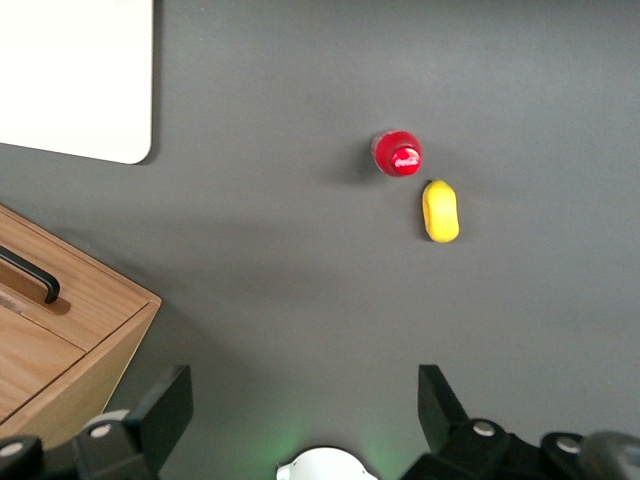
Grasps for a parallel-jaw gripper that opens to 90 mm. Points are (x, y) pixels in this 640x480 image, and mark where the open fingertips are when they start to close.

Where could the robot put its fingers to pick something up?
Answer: [[415, 213], [459, 207]]

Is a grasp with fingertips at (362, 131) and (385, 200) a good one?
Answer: No

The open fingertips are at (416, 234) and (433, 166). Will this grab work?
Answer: No

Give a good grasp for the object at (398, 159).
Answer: [[385, 131], [404, 185]]

